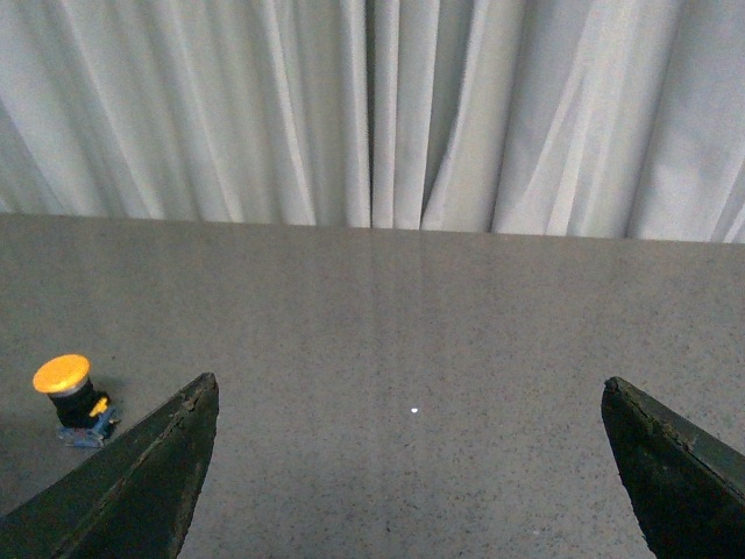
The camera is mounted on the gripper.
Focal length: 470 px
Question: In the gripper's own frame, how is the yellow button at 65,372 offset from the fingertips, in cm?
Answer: left by 23.9 / down by 15.9 / forward by 18.9

